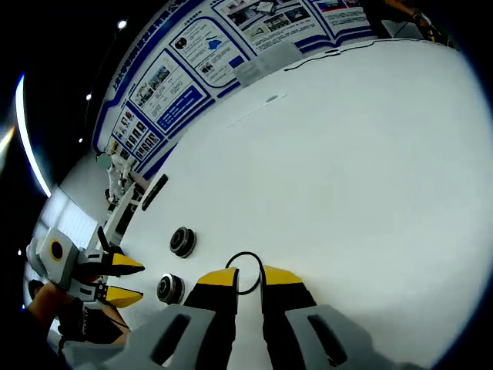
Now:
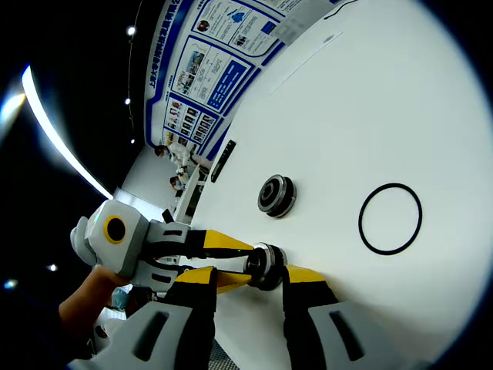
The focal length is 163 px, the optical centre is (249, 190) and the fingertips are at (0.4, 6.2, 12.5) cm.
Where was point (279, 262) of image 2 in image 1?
[178, 288]
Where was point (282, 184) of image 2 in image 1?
[185, 235]
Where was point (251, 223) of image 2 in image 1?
[165, 257]
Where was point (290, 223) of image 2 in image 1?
[189, 263]
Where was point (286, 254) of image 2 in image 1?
[184, 283]
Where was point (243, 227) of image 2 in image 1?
[159, 258]
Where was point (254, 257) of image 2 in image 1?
[162, 282]
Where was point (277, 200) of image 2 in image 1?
[181, 245]
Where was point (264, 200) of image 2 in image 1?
[173, 244]
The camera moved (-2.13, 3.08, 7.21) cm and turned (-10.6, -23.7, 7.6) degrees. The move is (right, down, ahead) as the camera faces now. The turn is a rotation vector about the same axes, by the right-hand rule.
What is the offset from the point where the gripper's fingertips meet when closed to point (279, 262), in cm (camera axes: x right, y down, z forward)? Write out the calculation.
In image 1: (178, 288)
Lens distortion: too large to triangulate
Depth by eye ≈ 12.4 cm
Right of the camera ≈ 2.4 cm
Down from the camera ≈ 5.9 cm
From the fingertips = (right, down, depth) − fingertips = (2.4, 5.9, 12.4) − (0.4, 6.2, 12.5) = (2.0, -0.3, -0.1) cm
Would the fingertips close on that exact spot? maybe
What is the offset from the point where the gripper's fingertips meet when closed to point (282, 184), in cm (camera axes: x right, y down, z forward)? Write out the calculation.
In image 1: (185, 235)
Lens distortion: too large to triangulate
Depth by eye ≈ 15.2 cm
Right of the camera = (x − centre x) × depth / focal length = (282 − 249) × 15.2 / 163 = 3.1 cm
Down from the camera = (y − centre y) × depth / focal length = (184 − 190) × 15.2 / 163 = -0.6 cm
From the fingertips = (right, down, depth) − fingertips = (3.1, -0.6, 15.2) − (0.4, 6.2, 12.5) = (2.7, -6.8, 2.7) cm
Would the fingertips close on that exact spot? no
